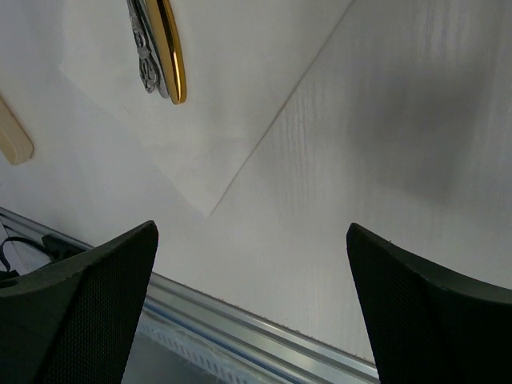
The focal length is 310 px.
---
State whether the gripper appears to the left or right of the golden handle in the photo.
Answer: right
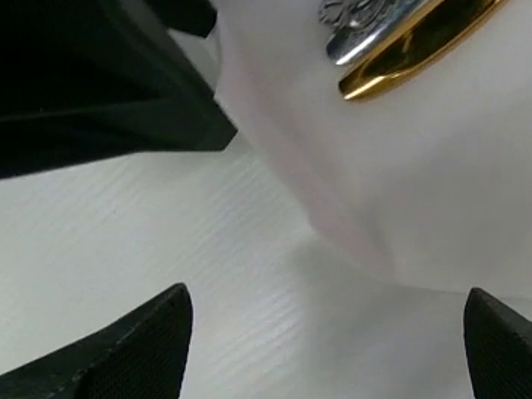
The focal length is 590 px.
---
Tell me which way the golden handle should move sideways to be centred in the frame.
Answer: left
